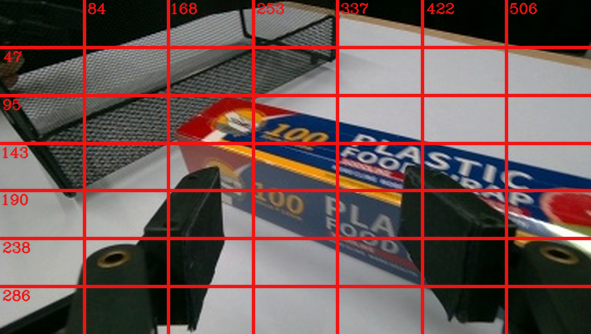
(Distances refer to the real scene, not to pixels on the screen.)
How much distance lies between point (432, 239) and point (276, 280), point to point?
12.2 centimeters

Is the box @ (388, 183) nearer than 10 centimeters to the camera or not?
No

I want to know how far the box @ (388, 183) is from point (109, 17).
54.4 centimeters

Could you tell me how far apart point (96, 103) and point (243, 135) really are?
26.9 centimeters

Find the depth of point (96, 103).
37.8 centimeters

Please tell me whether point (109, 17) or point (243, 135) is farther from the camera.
Point (109, 17)

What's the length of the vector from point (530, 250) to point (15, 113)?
27.1 centimeters

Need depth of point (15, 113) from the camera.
20.7 centimeters

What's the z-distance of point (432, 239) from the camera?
8.6 centimeters

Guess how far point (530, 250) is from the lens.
6.7 centimeters

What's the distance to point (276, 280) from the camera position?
19.0 centimeters

